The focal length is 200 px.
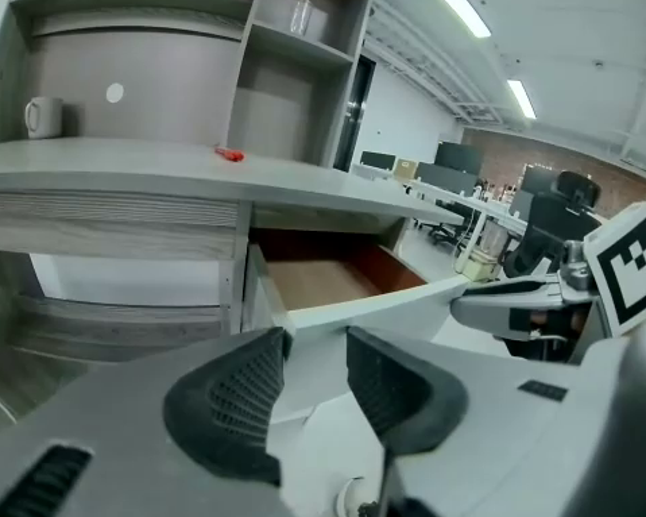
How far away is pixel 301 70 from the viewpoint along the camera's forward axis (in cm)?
40.2

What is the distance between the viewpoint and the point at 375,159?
296.5 cm

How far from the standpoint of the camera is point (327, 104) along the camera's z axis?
44.4 centimetres

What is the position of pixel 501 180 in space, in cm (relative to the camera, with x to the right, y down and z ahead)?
(408.2, -164.1, 356.1)

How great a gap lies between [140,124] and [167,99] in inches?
3.60

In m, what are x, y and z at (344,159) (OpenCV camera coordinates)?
(0.413, -1.822, 3.481)

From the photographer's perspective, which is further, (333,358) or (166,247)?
(166,247)

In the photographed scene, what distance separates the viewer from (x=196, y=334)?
1.552ft

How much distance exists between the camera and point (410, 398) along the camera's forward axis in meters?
0.070

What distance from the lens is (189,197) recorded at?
0.135 m

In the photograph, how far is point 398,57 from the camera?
2319mm

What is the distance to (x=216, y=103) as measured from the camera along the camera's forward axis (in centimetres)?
37.2

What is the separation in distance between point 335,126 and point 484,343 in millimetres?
1622

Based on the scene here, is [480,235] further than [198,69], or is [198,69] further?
[480,235]

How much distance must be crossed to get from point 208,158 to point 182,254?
0.105m

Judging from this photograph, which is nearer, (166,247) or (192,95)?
(166,247)

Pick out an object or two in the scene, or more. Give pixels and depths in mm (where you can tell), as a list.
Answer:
- open drawer (331, 278): 260 mm
- white mug (41, 118)

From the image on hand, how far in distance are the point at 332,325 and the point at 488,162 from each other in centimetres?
575.2
